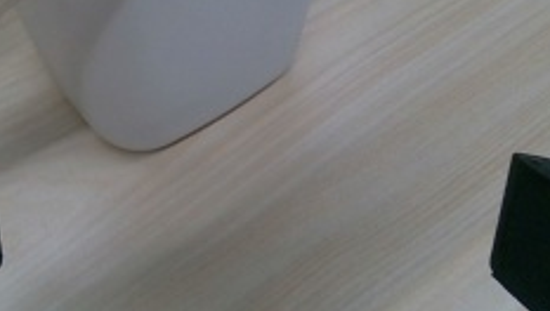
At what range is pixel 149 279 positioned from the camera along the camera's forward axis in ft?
0.61

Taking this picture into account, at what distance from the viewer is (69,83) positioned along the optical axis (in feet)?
0.61

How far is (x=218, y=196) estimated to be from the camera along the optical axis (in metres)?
0.21

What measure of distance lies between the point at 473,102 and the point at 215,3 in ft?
0.44

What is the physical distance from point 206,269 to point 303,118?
8.0cm

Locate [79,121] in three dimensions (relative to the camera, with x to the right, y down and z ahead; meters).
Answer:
(-0.087, -0.015, 0.218)

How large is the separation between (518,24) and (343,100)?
102 millimetres

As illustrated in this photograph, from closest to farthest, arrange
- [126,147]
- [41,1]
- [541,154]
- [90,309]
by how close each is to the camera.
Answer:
[41,1]
[90,309]
[126,147]
[541,154]

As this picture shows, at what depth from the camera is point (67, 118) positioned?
8.59 inches

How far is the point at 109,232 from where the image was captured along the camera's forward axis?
195mm

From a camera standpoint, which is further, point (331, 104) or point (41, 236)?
point (331, 104)

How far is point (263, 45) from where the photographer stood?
8.07 inches

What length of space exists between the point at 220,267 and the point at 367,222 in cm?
6.0

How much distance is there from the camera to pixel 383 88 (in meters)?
0.24

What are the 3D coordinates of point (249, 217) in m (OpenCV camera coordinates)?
(-0.011, 0.025, 0.204)

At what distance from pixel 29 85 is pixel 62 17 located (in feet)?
0.29

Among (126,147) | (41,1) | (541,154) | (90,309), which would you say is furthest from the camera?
(541,154)

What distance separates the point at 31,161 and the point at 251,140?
3.72 inches

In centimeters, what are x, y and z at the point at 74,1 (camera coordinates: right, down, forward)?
(-5.9, -4.6, 14.4)

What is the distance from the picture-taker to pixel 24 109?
21.8 cm

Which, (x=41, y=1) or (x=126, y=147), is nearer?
(x=41, y=1)

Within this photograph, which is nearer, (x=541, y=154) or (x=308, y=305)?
(x=308, y=305)

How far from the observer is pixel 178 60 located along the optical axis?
17.7cm
